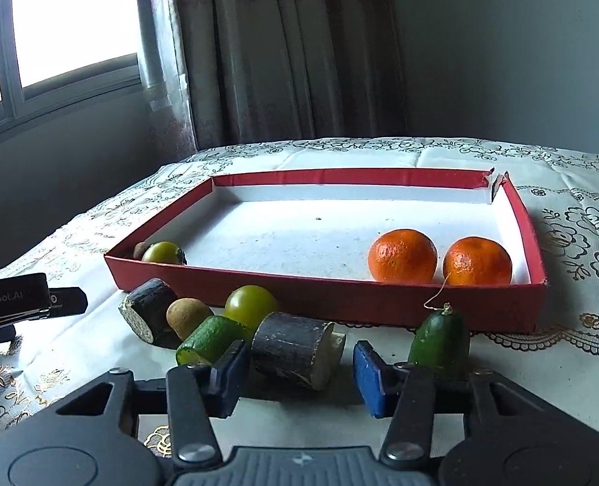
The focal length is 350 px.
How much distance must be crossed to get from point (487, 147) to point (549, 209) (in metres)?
0.259

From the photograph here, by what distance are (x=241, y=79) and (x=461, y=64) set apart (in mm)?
765

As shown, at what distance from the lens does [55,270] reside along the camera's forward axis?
0.331 metres

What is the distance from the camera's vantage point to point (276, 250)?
29.0 cm

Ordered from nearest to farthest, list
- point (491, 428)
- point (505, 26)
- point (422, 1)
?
point (491, 428)
point (505, 26)
point (422, 1)

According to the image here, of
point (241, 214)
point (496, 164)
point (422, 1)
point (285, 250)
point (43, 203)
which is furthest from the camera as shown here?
point (422, 1)

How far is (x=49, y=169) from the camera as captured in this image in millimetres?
717

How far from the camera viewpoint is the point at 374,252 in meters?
0.216

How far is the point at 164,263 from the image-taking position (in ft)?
0.819

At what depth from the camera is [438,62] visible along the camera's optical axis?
1071 millimetres

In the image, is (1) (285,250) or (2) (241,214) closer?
(1) (285,250)

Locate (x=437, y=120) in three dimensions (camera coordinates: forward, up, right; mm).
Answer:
(1170, 451, 499)

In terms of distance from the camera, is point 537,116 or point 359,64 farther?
point 359,64

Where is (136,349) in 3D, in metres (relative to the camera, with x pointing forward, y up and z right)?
(0.204, -0.068, -0.106)

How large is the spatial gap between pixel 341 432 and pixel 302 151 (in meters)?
0.505

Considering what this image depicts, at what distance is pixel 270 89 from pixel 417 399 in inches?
35.57

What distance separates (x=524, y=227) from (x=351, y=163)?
298 mm

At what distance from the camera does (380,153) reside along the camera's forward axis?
52.0 cm

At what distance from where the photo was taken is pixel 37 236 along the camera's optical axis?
2.386 feet

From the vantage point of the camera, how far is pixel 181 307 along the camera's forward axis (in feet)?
0.650

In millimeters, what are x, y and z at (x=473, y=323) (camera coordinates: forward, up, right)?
(174, -43, 96)

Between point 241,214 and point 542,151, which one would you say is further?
point 542,151

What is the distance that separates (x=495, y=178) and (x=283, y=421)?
292 mm
